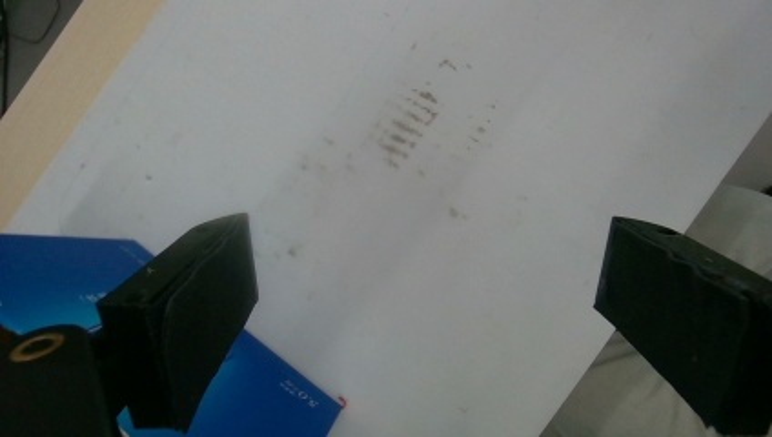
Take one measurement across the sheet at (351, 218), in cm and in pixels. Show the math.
Physical size ≈ 61.1 cm
Endpoints: (13, 218), (694, 218)
Apparent size = 694 − 13 = 681 px
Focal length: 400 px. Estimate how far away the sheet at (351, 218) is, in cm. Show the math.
Distance from the camera = focal length × physical size / apparent size = 400 × 61.1 / 681 = 35.9 cm
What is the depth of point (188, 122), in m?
0.364
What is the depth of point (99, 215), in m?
0.367
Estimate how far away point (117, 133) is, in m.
0.370
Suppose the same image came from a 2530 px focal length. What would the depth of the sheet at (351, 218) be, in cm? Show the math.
Distance from the camera = focal length × physical size / apparent size = 2530 × 61.1 / 681 = 227.0 cm
